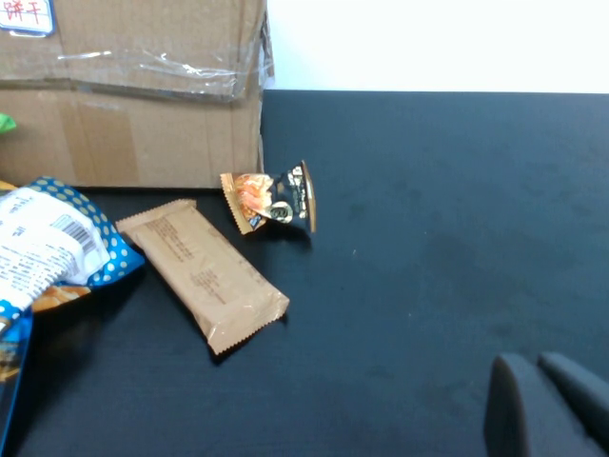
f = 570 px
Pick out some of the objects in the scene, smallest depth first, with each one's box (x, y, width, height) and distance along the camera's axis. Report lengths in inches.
1. blue snack bag: [0, 177, 144, 155], 14.6 in
2. brown snack packet: [116, 200, 173, 154], 15.4 in
3. cardboard box: [0, 0, 268, 188], 16.7 in
4. brown snack packet: [221, 161, 95, 73], 18.3 in

